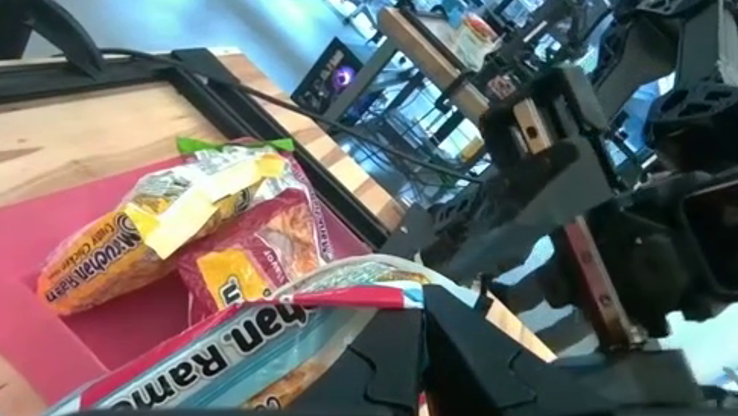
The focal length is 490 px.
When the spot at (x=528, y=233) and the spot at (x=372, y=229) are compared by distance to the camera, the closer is the spot at (x=528, y=233).
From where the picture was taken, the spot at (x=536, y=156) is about 21 cm away.
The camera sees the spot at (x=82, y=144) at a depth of 41 cm.
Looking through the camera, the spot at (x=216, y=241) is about 29 cm away.
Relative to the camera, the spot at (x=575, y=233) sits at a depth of 21 cm.
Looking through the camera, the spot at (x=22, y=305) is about 24 cm away.
